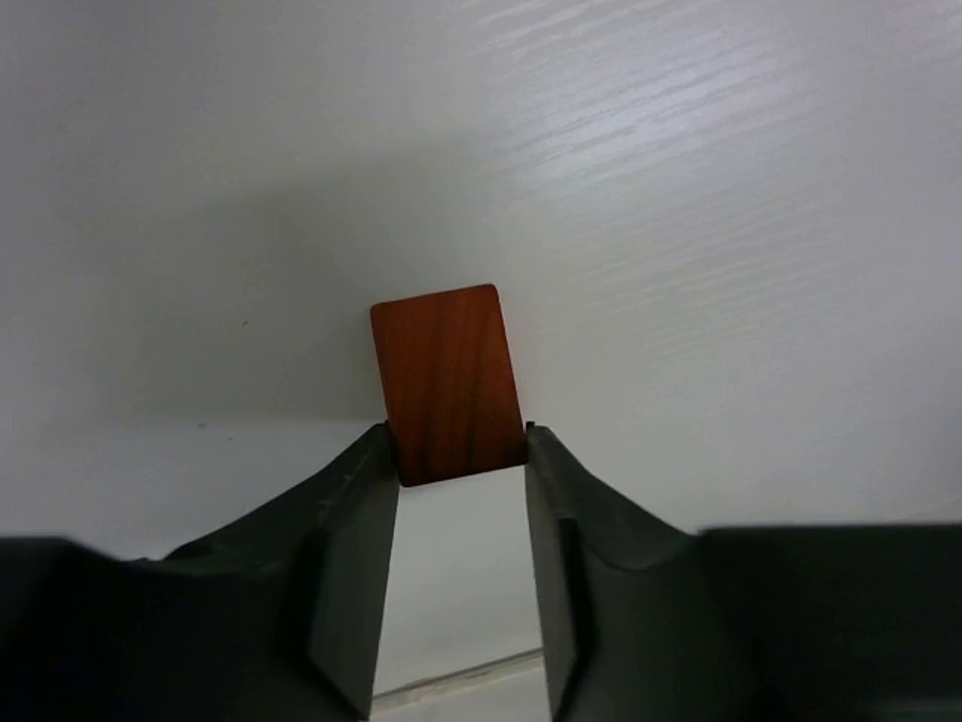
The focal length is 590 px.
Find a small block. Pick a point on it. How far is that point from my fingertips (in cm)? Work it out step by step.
Where the fingertips would meet: pixel (459, 435), depth ~ 14.9 cm
Small block: pixel (439, 342), depth ~ 13.3 cm
Forward = object depth - fingertip depth = 13.3 - 14.9 = -1.6 cm
Right of the fingertips ~ -0.4 cm
Down from the fingertips ~ -2.3 cm
Distance = sqrt(forward**2 + right**2 + down**2) = sqrt((-1.6)**2 + (-0.4)**2 + (-2.3)**2) = 2.8 cm
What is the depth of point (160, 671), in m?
0.05
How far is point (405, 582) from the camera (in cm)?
21.5
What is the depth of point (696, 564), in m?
0.04
